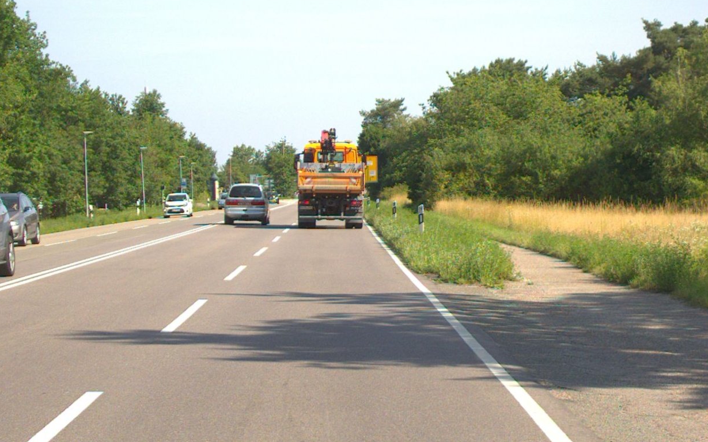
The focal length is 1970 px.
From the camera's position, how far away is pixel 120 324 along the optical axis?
2167 centimetres

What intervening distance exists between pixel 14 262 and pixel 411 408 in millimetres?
19114

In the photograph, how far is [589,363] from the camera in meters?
17.6

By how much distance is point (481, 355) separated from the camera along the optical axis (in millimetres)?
17979

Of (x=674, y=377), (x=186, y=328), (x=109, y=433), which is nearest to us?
(x=109, y=433)

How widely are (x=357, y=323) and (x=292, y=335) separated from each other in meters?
2.08

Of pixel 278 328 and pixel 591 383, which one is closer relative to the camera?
pixel 591 383

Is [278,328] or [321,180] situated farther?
[321,180]

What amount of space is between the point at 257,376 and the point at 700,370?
393 centimetres

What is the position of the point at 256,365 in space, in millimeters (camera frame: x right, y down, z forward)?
(-840, 1229, 16947)

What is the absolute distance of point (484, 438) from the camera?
12.1 metres

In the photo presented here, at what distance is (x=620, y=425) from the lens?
13069mm

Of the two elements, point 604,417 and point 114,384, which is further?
point 114,384

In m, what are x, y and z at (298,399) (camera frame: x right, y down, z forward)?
(-0.40, 1.29, 14.32)

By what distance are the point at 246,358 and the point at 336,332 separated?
3271mm

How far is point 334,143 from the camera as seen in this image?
259 feet

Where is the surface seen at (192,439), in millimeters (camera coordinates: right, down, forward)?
(-975, 1315, 11939)

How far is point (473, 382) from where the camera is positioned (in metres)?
15.5

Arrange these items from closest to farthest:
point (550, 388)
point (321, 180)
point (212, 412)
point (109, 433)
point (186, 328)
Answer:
point (109, 433), point (212, 412), point (550, 388), point (186, 328), point (321, 180)

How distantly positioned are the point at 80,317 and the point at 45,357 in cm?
501

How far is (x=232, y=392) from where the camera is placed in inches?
583

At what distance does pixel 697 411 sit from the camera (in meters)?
14.1

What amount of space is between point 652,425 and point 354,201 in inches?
2404
